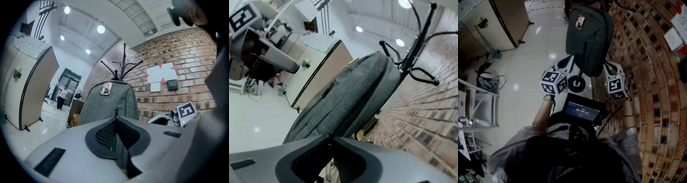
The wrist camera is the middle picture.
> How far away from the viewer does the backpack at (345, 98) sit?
0.14m
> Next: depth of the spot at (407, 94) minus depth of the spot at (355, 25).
-3.45m
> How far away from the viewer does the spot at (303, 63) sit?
1.68m
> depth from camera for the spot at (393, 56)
4.13m
